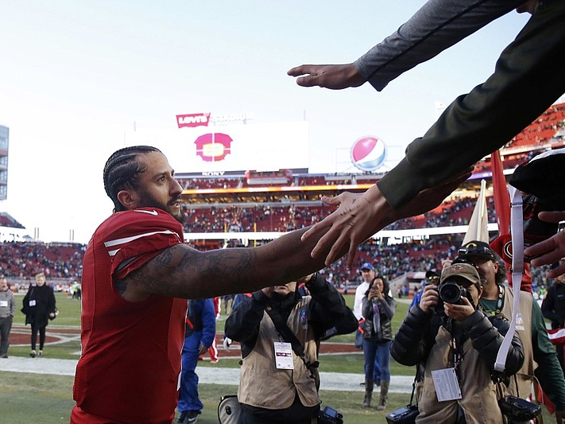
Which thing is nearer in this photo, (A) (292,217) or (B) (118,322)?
(B) (118,322)

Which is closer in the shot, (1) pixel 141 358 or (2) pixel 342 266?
(1) pixel 141 358

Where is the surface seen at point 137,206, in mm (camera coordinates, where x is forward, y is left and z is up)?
(2755, 719, 28)

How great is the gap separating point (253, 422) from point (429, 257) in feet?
149

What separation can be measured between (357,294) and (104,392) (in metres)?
9.01

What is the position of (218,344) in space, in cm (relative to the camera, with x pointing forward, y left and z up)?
(1483, 172, -352)

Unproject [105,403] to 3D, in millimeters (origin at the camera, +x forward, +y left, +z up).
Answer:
(2355, 749, -809)

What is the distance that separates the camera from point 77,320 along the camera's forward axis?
2087 centimetres

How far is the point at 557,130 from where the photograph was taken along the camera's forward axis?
5089cm

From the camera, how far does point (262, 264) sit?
7.06ft

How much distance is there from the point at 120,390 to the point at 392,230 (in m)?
50.1

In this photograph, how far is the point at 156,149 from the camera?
2.94m

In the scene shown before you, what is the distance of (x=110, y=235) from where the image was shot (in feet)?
7.74

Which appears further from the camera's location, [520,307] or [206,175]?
[206,175]

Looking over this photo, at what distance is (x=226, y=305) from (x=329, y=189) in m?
31.2

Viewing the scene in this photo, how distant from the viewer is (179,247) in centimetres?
228

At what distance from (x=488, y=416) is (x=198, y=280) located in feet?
7.41

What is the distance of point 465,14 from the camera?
1.32 m

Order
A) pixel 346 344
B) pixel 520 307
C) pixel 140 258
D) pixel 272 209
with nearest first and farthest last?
pixel 140 258, pixel 520 307, pixel 346 344, pixel 272 209

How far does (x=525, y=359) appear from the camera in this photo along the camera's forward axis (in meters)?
3.95

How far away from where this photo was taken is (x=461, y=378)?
140 inches

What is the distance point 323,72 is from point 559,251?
90 centimetres

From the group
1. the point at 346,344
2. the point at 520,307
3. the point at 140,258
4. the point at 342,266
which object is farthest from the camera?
the point at 342,266
